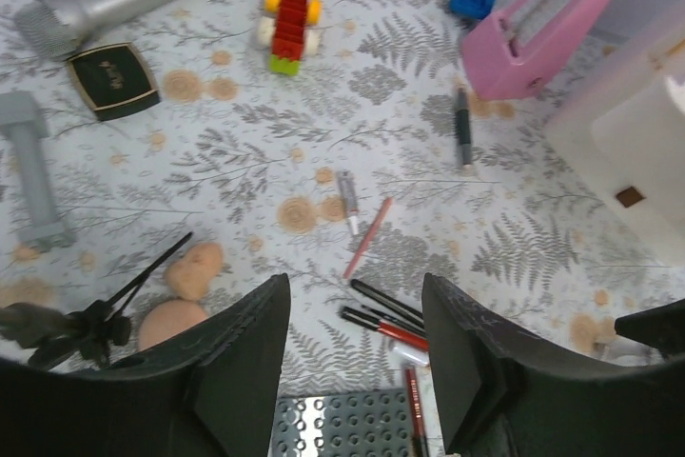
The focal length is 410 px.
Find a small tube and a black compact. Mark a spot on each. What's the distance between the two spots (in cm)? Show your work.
Small tube: at (410, 352), depth ≈ 41.3 cm
Black compact: at (110, 73), depth ≈ 38.9 cm
Offset across the image ≈ 39.9 cm
Depth offset = 41.3 - 38.9 = 2.4 cm
Distance = sqrt(offset across the image^2 + depth offset^2) = sqrt(39.9^2 + 2.4^2) = 40.0 cm
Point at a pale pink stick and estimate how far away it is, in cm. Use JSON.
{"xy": [387, 202], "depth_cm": 45.9}
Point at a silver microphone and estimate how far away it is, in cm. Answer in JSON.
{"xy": [57, 23], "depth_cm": 36.5}
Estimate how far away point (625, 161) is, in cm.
36.7
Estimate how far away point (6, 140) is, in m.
0.365
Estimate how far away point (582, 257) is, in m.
0.520
